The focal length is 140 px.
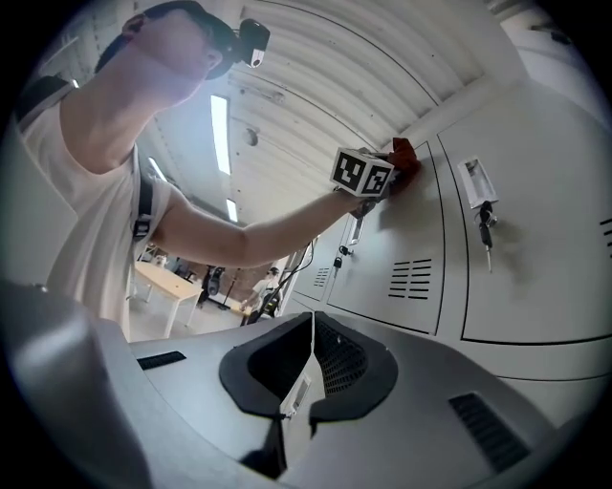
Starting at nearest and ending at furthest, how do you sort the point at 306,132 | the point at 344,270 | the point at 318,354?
the point at 318,354, the point at 344,270, the point at 306,132

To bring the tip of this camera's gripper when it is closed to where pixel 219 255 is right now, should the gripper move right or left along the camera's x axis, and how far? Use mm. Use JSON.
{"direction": "left", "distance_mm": 153}

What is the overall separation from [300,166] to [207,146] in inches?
72.45

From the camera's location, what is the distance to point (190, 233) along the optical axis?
7.79 inches

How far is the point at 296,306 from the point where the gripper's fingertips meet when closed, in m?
0.424

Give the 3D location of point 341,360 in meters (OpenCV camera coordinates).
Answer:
(0.020, 0.069, 0.070)

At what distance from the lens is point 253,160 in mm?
1980

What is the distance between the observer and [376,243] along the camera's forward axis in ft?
0.965

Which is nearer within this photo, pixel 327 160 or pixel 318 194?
pixel 327 160

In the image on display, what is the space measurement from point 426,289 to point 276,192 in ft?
8.850

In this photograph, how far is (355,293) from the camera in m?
0.278

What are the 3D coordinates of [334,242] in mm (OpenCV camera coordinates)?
(87, -2, 482)

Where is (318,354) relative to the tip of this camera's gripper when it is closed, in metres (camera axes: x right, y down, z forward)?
(0.015, 0.032, -0.013)

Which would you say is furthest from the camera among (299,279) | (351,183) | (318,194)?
(318,194)

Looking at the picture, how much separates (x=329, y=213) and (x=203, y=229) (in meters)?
0.231

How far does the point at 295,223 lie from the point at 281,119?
5.395 ft

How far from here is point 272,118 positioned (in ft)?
4.184

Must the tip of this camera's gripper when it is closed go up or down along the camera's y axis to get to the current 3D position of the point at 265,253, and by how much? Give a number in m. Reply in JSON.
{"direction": "up", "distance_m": 0.032}

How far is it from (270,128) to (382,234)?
1.816 meters

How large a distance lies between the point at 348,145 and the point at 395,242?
4.884 ft

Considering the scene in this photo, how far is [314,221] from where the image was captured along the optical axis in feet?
0.906

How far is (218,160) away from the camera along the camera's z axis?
1.687m

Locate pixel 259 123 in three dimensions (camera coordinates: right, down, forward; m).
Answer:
(-0.571, -1.396, 1.362)

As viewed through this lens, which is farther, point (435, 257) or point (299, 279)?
point (299, 279)

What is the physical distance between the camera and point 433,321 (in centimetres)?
12.8

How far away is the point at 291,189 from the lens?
2330mm

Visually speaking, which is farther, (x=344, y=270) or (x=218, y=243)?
(x=344, y=270)
